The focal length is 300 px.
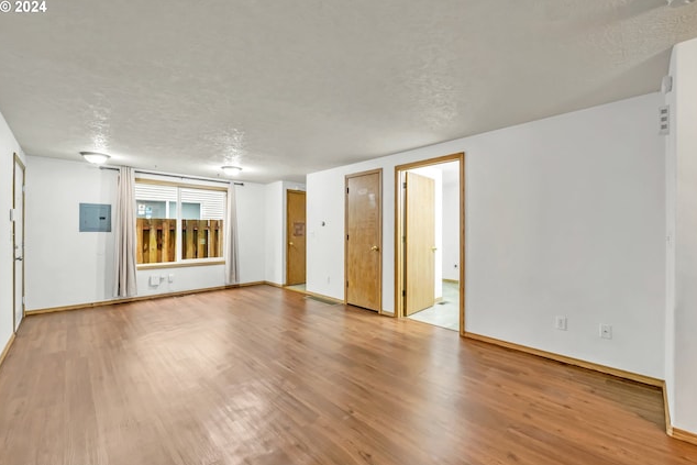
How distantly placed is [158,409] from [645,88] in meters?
4.44

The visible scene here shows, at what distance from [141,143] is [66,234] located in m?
2.39

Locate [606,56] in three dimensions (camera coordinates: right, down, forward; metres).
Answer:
(1.68, -1.15, 1.98)

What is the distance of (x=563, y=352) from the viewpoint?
292 centimetres

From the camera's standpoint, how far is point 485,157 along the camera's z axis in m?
3.49

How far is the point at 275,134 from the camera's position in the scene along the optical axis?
3545 mm

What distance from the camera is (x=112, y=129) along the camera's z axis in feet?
10.9

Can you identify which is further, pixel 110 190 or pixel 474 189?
pixel 110 190

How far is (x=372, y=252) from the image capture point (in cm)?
480

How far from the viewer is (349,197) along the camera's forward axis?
5223mm

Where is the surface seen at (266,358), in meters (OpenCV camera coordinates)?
(-0.81, 1.26, 3.00)

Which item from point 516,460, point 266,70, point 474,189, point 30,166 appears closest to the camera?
point 516,460

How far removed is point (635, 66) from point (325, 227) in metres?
4.47

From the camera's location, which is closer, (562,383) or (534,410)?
(534,410)

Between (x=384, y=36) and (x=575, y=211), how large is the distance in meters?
2.42

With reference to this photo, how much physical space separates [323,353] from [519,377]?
1815 mm

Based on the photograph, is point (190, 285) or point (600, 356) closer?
point (600, 356)

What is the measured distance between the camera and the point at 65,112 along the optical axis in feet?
9.35

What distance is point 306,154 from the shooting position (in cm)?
448

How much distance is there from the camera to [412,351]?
126 inches

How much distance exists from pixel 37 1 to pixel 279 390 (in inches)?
108

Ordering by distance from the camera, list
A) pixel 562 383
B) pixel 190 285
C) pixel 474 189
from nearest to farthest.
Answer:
pixel 562 383, pixel 474 189, pixel 190 285

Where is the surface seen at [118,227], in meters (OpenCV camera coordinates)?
(-3.93, -0.09, 5.16)
